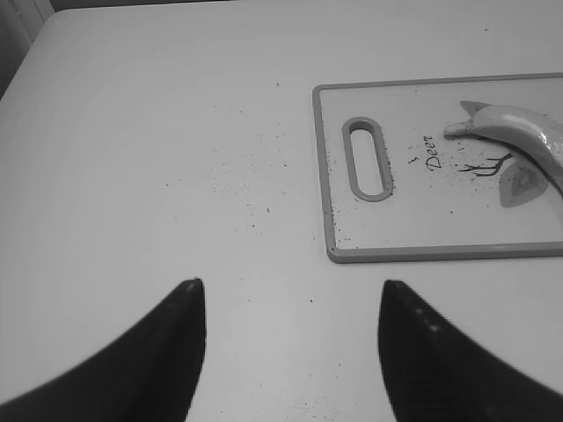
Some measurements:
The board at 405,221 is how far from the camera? Roughly 385 mm
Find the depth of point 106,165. Roughly 447 mm
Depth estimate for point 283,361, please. Roughly 323 mm
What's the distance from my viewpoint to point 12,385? Roughly 321 mm
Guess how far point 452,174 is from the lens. Roughly 414 mm
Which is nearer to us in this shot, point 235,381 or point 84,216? Point 235,381
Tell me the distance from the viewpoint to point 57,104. Roughly 508 mm
